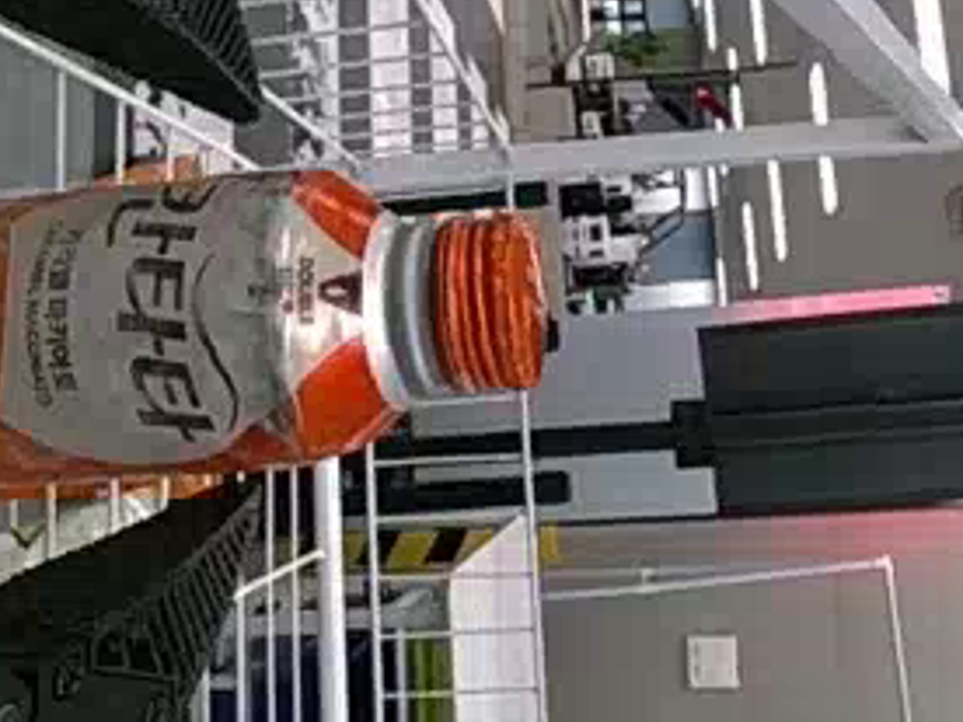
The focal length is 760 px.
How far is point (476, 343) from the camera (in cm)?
14.6
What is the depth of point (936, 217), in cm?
377.0
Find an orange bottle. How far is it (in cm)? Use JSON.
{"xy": [204, 329], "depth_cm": 13.4}
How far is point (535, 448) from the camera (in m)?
1.230
